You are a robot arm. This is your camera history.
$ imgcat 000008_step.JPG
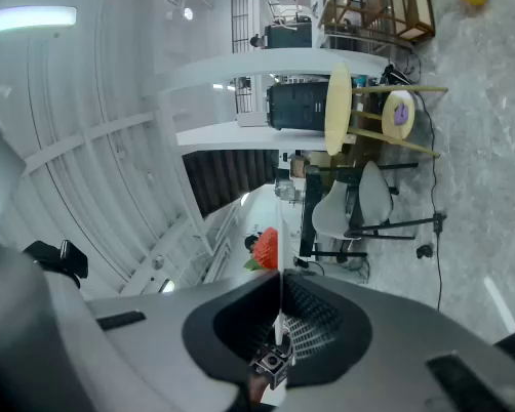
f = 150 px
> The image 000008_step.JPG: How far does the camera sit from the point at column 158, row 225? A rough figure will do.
1.9 metres
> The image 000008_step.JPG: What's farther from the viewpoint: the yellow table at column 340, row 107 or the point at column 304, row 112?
The point at column 304, row 112
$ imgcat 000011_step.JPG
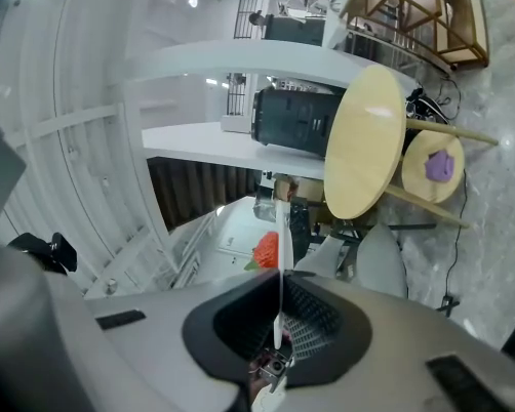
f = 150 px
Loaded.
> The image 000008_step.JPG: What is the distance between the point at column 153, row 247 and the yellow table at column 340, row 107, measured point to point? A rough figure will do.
2.3 metres
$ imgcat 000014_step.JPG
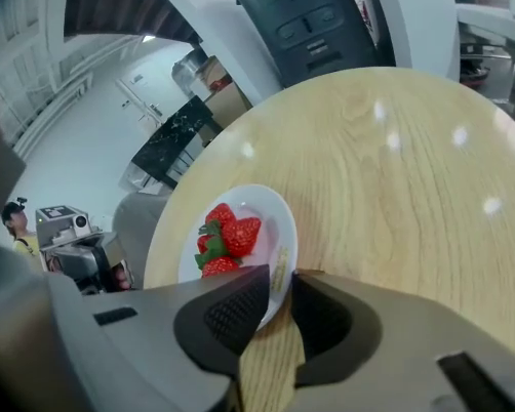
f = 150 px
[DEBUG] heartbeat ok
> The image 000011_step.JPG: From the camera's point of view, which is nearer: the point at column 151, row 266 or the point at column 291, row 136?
The point at column 291, row 136
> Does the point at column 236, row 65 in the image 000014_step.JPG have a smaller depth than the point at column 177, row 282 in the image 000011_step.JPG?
Yes
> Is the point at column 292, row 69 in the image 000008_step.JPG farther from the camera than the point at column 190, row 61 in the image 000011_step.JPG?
Yes
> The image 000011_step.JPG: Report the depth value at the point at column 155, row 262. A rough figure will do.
2.0 metres
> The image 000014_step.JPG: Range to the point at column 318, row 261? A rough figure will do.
0.1 metres
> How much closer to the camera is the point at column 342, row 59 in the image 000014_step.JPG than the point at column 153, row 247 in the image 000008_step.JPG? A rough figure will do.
1.4 metres
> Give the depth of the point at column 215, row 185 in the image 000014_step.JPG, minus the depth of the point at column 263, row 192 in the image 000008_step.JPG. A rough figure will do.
-3.8 metres
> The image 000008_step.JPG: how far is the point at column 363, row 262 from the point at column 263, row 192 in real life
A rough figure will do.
3.0 metres
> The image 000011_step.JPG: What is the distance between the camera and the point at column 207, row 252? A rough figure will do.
3.2 metres
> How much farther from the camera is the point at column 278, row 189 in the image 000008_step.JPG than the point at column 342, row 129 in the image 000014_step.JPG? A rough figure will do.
2.2 metres
